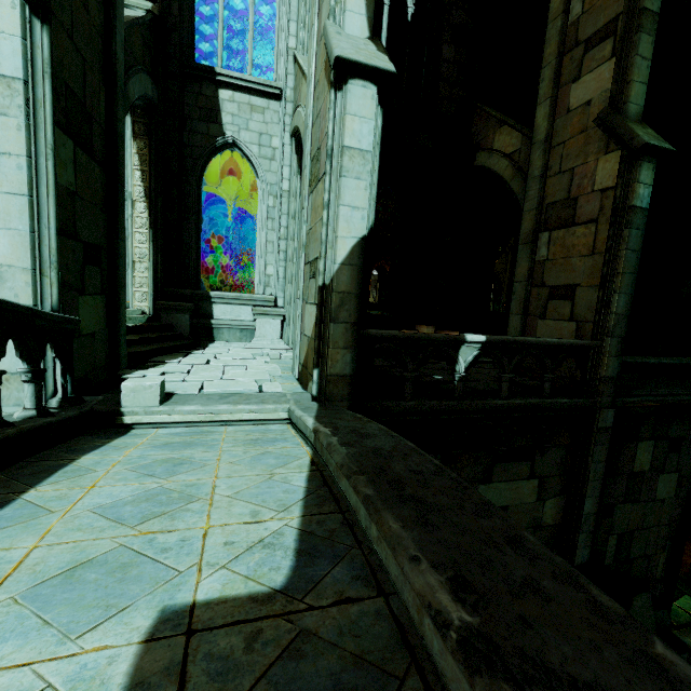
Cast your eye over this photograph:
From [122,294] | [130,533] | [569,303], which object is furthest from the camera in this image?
[569,303]

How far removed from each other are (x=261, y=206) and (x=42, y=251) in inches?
277

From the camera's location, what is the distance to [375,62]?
482cm

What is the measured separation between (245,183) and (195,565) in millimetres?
19029

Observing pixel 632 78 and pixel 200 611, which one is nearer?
pixel 200 611

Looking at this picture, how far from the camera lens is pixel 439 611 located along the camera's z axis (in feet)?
4.34

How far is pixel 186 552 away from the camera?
1.98 metres

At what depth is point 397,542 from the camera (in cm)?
169

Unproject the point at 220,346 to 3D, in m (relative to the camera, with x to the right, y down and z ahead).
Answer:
(-3.66, 0.02, 10.15)

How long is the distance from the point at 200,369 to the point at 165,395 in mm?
1700

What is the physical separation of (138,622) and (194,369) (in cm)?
595

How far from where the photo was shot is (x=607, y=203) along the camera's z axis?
7023 millimetres

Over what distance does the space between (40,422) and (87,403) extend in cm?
137

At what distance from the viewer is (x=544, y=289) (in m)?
8.41

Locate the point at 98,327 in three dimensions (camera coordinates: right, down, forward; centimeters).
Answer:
(-419, -30, 587)

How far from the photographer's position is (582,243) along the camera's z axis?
7512 mm

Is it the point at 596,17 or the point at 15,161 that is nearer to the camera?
the point at 15,161

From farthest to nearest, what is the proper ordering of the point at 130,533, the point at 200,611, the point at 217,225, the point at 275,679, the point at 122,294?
the point at 217,225
the point at 122,294
the point at 130,533
the point at 200,611
the point at 275,679

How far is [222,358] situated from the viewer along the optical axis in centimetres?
845

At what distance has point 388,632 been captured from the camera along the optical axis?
1.56 meters

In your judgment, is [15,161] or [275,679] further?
[15,161]

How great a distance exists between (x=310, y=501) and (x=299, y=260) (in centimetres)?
560

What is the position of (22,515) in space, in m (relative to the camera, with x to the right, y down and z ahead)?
(-2.12, 1.12, 2.27)
